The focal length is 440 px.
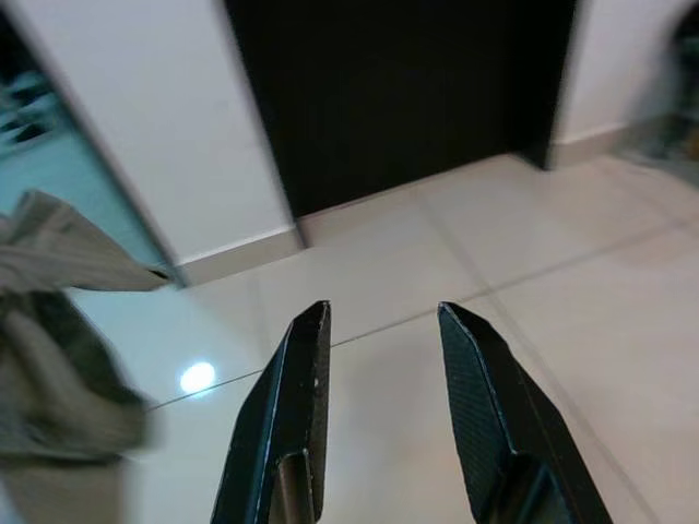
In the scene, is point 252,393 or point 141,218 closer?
point 252,393

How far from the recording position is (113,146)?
904mm

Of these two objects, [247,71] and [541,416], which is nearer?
[541,416]

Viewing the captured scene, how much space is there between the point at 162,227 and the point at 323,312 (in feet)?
3.45

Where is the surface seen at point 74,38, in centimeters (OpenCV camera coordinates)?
(-48.8, -38.9, 79.4)

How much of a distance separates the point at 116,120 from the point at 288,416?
96.7 cm

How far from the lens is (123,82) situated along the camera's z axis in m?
0.84

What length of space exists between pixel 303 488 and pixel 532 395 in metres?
0.04

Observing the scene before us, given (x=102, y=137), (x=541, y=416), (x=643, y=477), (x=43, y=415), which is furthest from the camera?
(x=102, y=137)

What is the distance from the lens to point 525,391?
0.08 metres

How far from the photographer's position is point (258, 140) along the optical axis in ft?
3.18

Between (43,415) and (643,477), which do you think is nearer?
(43,415)

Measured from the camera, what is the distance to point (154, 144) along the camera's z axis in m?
0.92

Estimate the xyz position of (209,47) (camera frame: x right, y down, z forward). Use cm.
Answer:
(-26.3, -39.6, 84.1)

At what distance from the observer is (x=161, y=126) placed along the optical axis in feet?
2.96

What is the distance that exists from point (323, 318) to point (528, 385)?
4.1 cm

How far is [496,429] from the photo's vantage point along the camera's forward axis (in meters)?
0.07

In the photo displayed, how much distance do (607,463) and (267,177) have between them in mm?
873

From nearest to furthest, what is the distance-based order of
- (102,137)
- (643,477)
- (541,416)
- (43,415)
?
(541,416)
(43,415)
(643,477)
(102,137)

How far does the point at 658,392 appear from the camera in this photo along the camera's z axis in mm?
810

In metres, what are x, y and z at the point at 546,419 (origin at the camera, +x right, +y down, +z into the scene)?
(0.032, 0.026, 0.071)

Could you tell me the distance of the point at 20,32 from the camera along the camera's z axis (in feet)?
2.52
